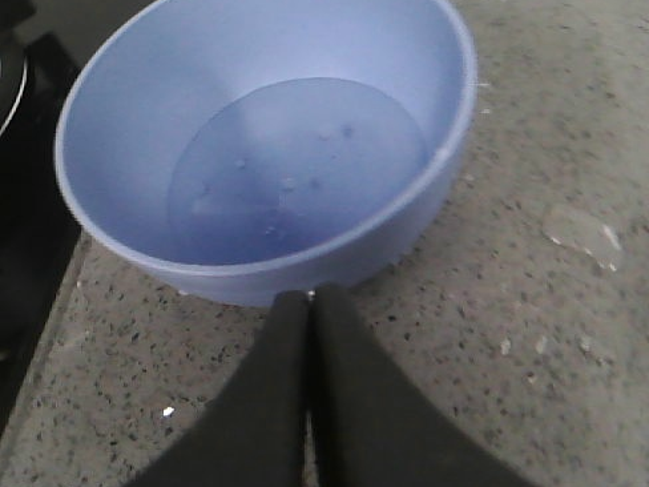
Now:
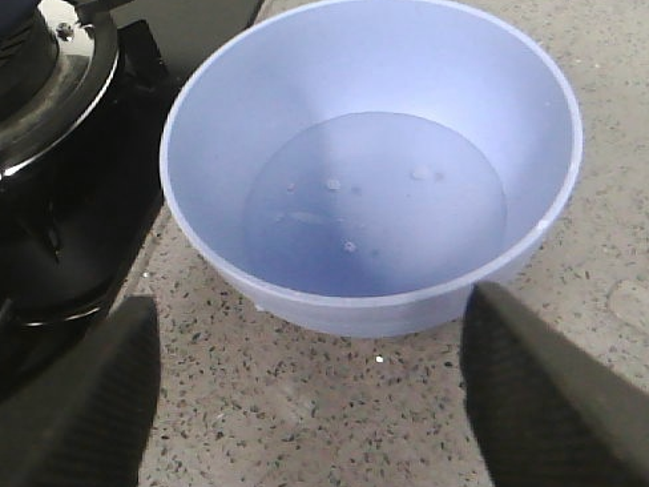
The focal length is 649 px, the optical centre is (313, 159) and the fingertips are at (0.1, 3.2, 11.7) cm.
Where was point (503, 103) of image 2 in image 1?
[405, 47]
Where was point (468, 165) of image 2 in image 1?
[384, 116]
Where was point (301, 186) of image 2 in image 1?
[222, 168]
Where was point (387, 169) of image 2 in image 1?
[306, 134]
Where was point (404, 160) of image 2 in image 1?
[321, 122]
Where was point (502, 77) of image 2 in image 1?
[399, 22]
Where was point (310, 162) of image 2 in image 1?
[229, 142]
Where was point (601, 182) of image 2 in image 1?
[521, 112]
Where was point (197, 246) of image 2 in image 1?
[108, 245]
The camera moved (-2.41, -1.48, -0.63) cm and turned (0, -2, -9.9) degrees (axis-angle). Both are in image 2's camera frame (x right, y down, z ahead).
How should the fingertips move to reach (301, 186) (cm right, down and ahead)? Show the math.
In image 1: (222, 168)
Lens distortion: small
Without the rotation = (222, 168) rotated by (0, 2, 9.9) degrees = (245, 154)
Shift in x = 245 - 301 = -56 px
Pixels from centre = 245 - 313 = -68 px
Depth = (focal length * move right - pixels from centre * move ahead) / shift = (649 * (-2.41) - (-68) * (-0.63)) / (-56) = (-1564.09 - 42.84) / (-56) = -1606.93 / (-56) = 28.7 cm
Right of the camera = (x - centre x) * depth / focal length = (301 - 313) * 28.7 / 649 = -0.5 cm
Down from the camera = (y - centre y) * depth / focal length = (186 - 159) * 28.7 / 649 = 1.2 cm
Offset = (right, down, depth) - fingertips = (-0.5, 1.2, 28.7) - (0.1, 3.2, 11.7) = (-0.6, -2.0, 17.0) cm
If I closed now, would that point be between the fingertips? no
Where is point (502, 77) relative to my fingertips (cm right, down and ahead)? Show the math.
In image 1: (399, 22)
Lens distortion: small
Without the rotation = (399, 22) rotated by (0, 2, 9.9) degrees = (445, 40)
Shift in x = 445 - 502 = -57 px
Pixels from centre = 445 - 313 = 132 px
Depth = (focal length * move right - pixels from centre * move ahead) / shift = (649 * (-2.41) - 132 * (-0.63)) / (-57) = (-1564.09 - (-83.16)) / (-57) = -1480.93 / (-57) = 26.0 cm
Right of the camera = (x - centre x) * depth / focal length = (502 - 313) * 26.0 / 649 = 7.6 cm
Down from the camera = (y - centre y) * depth / focal length = (77 - 159) * 26.0 / 649 = -3.3 cm
Offset = (right, down, depth) - fingertips = (7.6, -3.3, 26.0) - (0.1, 3.2, 11.7) = (7.5, -6.5, 14.3) cm
If I closed now, would that point be between the fingertips? no
